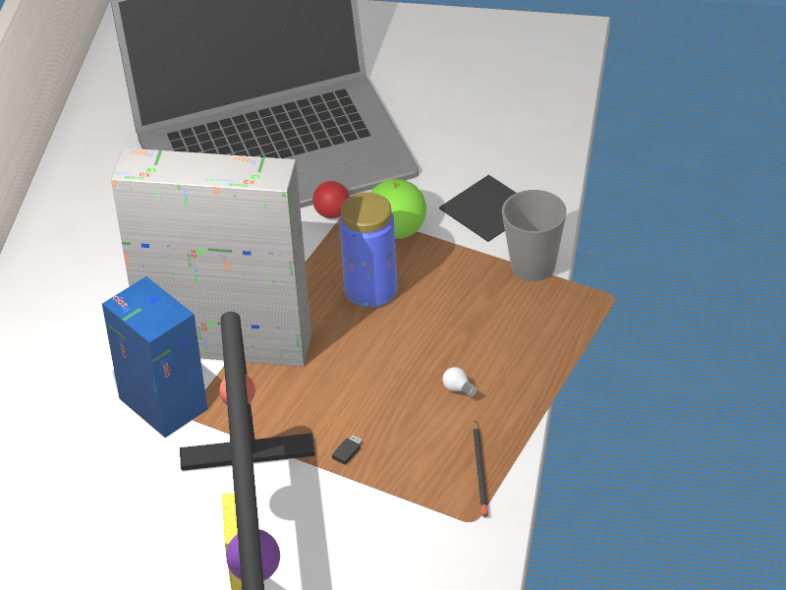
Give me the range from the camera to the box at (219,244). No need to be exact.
about 2.5 metres

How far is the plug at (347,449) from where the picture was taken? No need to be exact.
about 2.5 metres

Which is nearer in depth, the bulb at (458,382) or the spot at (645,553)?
the bulb at (458,382)

